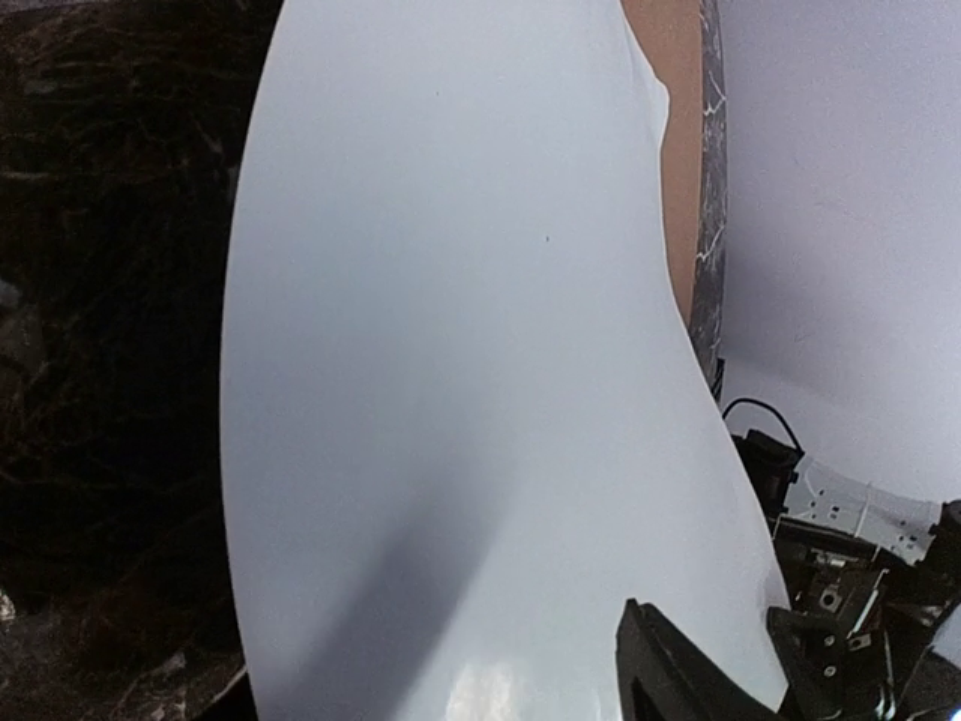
If the end effector travels 1 in straight along where it's pointed, does it stop short of the sheet @ column 451, row 376?
[a] No
[b] Yes
Answer:
[b]
How should I move — left/right, up/down — so the gripper aims at the sheet @ column 451, row 376?
[a] 0.3 in left and 1.0 in up
[b] 0.3 in left and 1.0 in down
Answer:
[a]
